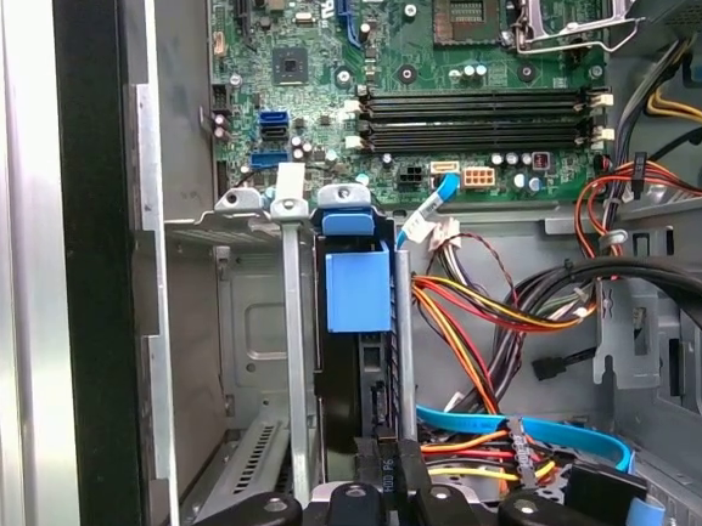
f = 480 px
The point at (361, 420) or the point at (267, 228): which one is farther away from the camera?
The point at (267, 228)

Estimate the camera's range to the disk at (358, 332).
0.160 m

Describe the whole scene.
The inside of an open computer case is seen from above, with a circuit board at the top and a metal drive bay below it. Bundles of wires run through the right side of the case. Black parts of a gripper show along the bottom edge.

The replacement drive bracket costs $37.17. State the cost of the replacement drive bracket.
The replacement drive bracket costs $37.17.

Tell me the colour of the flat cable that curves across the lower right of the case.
The flat cable is light blue.

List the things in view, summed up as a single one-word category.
Electronics

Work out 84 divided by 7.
It is 12.

